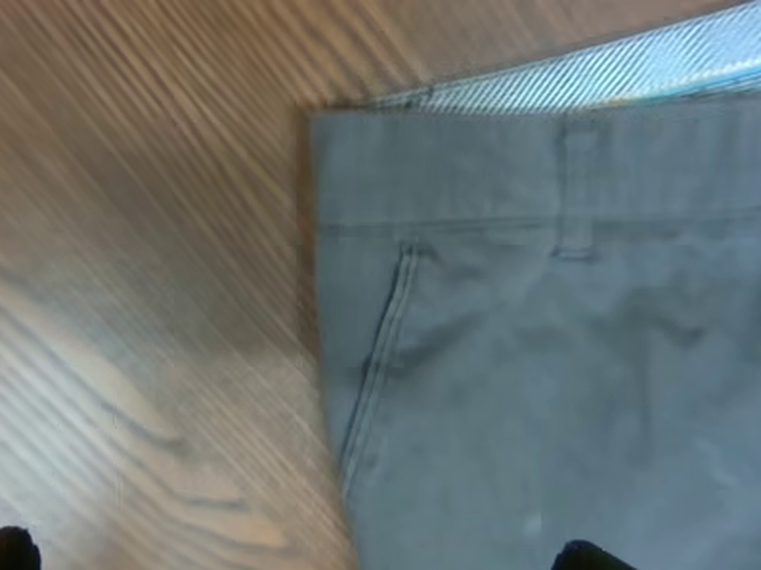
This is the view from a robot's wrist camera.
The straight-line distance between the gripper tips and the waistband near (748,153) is 0.232 m.
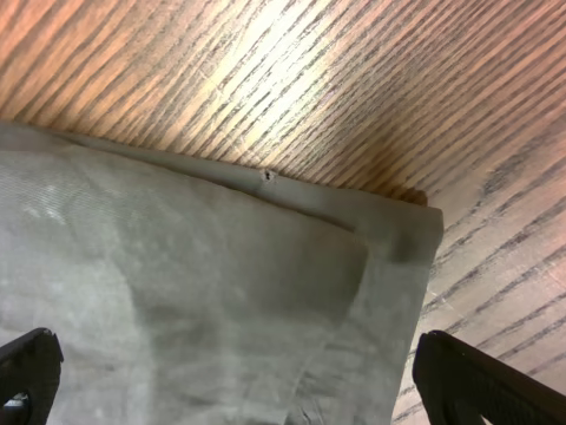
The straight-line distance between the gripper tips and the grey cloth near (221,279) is 0.053 m.
